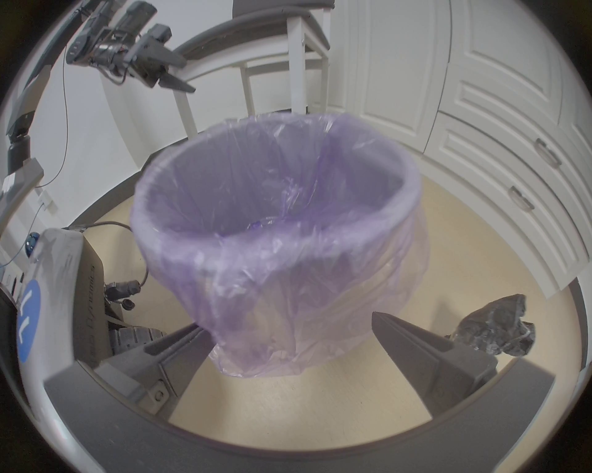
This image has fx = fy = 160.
**please estimate depth for the spot at <333, 94>**
about 67.7 centimetres

**Depth of the spot at <262, 152> from the viewer?**
about 20.6 centimetres

**Give me the range from the camera to the spot at <347, 137>.**
about 15.6 centimetres

**Work out how far the spot at <347, 137> is from the spot at <262, 152>.**
about 11.6 centimetres

**depth of the spot at <253, 188>**
about 22.2 centimetres

